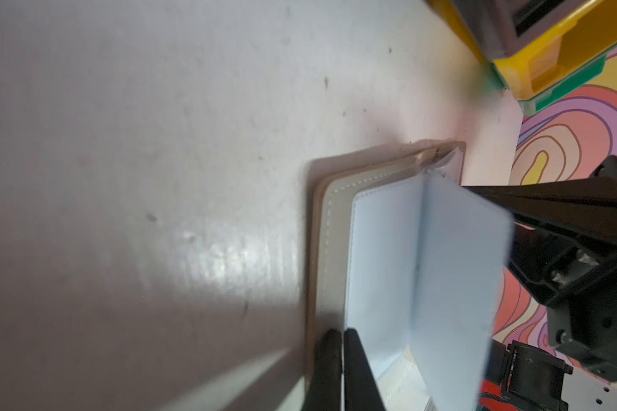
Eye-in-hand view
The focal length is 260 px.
How far is the yellow bin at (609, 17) in front of your fingers, counting only the gripper's forward direction in millimeters? Roughly is fine. Answer in JSON. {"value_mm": 128}
what's the side-to-side gap from the fingers to the yellow bin
I need it in millimeters. Roughly is fine. Answer in JSON. Positive means right. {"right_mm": 168}
Determine, in the wrist camera frame, whether the TCP must shift up or down to point straight at the yellow bin. Answer in JSON. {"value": "up"}
